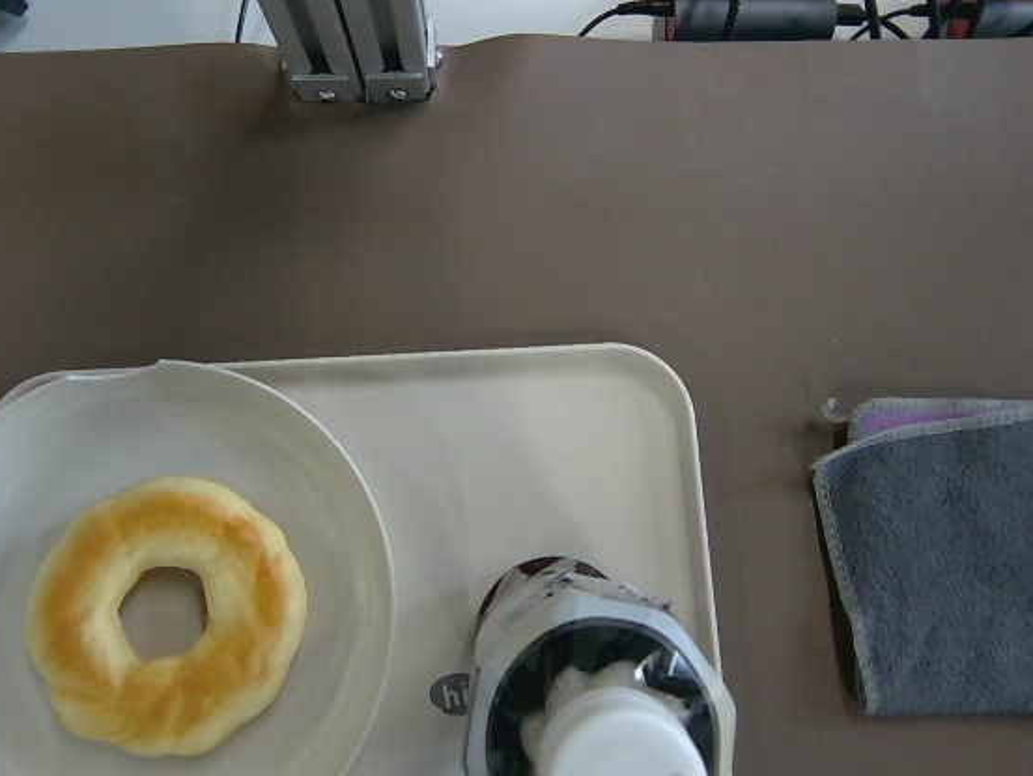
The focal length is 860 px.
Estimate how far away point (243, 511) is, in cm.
34.5
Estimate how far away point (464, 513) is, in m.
0.371
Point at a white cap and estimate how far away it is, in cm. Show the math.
Pixel: (615, 730)
Endpoints: (546, 732), (686, 732)
Apparent size = 686 - 546 = 140 px
True size ≈ 2.6 cm
Distance from the camera = focal length × true size / apparent size = 860 × 2.6 / 140 = 16.0 cm
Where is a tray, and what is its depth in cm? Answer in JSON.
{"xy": [497, 457], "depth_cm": 37.6}
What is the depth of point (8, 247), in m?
0.401
